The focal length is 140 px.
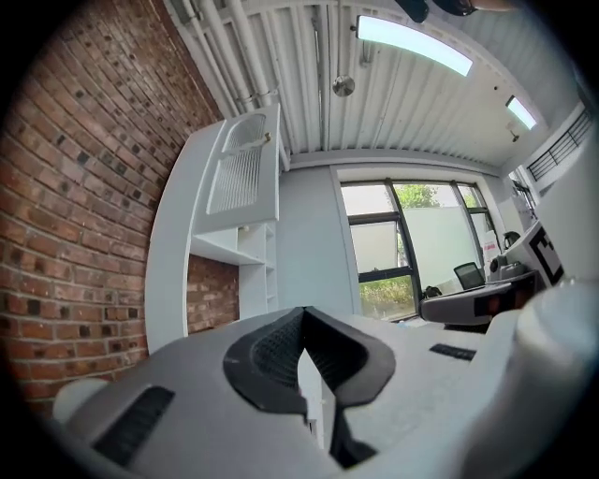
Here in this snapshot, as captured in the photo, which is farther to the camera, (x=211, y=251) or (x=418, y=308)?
(x=418, y=308)

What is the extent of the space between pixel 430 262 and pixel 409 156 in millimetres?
1742

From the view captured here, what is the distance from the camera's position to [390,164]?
1899 mm

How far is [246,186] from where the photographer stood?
1.314ft

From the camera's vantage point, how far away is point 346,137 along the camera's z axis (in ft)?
5.642

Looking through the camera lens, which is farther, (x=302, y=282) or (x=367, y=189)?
(x=367, y=189)

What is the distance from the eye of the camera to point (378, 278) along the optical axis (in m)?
1.730

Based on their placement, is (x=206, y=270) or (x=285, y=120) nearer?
(x=206, y=270)

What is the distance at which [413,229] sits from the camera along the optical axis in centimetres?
195.0

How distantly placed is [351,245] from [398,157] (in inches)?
65.46

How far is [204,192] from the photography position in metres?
0.429

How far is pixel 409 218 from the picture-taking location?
2.009m

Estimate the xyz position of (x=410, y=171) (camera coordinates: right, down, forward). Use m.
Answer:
(1.875, -1.148, 1.940)

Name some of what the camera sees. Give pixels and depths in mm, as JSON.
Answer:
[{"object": "cabinet door", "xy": [240, 170], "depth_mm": 432}]

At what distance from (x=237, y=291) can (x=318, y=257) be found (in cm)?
93.6

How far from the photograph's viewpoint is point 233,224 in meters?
0.369

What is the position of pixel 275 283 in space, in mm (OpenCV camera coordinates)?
(-237, 425, 1266)

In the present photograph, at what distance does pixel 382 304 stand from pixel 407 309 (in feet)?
1.411
